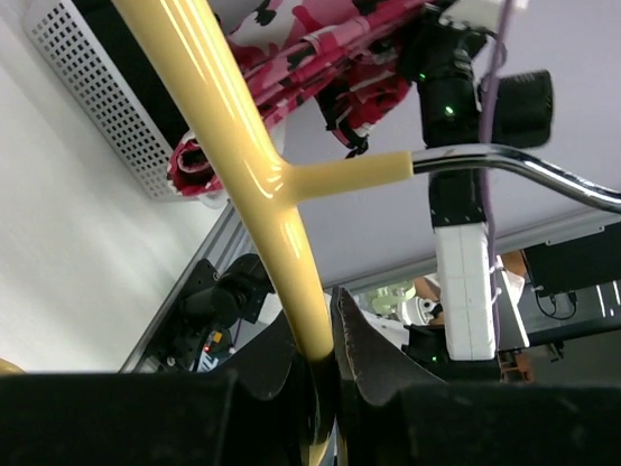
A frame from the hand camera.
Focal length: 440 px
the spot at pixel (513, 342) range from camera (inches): 39.6
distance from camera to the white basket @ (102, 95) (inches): 21.6
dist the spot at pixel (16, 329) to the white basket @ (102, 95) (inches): 11.5
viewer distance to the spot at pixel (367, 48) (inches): 19.8
